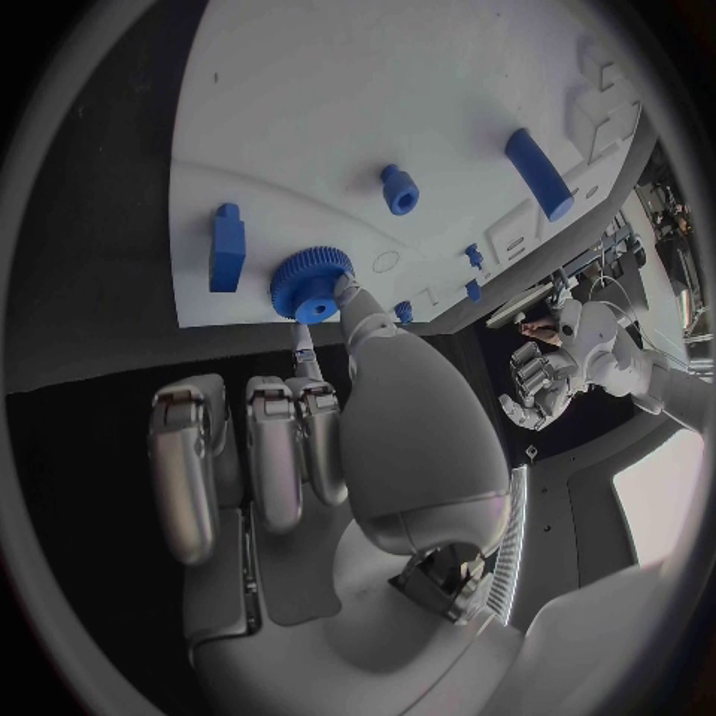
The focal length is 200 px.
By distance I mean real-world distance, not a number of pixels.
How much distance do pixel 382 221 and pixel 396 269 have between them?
2.88 inches

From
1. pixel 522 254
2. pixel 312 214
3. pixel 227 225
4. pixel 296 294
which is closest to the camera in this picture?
pixel 227 225

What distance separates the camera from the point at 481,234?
153mm

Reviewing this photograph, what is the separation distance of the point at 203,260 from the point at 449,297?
1.030ft

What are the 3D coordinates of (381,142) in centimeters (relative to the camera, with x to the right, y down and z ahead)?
(1.0, -6.3, 5.6)

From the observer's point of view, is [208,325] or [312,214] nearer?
[312,214]

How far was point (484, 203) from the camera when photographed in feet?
0.333

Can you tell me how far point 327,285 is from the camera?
0.400ft

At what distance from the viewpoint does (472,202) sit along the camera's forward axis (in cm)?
9.9

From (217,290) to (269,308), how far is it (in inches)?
2.93

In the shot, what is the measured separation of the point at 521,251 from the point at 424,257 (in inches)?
6.60

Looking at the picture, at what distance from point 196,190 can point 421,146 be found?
0.091 metres

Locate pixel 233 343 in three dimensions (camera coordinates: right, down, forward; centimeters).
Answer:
(-11.9, -1.2, 17.9)

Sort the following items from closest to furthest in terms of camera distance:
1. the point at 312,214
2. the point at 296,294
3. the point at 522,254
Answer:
the point at 312,214
the point at 296,294
the point at 522,254

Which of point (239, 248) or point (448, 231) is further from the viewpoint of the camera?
point (448, 231)

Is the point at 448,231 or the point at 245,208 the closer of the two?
the point at 245,208

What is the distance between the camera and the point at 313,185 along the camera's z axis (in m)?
0.064

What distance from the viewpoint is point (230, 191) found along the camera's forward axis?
0.203ft

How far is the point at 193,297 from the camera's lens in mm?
100

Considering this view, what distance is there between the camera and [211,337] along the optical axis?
0.502 ft

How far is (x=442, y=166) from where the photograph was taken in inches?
2.80

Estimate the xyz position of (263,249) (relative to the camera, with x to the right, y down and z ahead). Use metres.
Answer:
(-0.049, -0.048, 0.096)
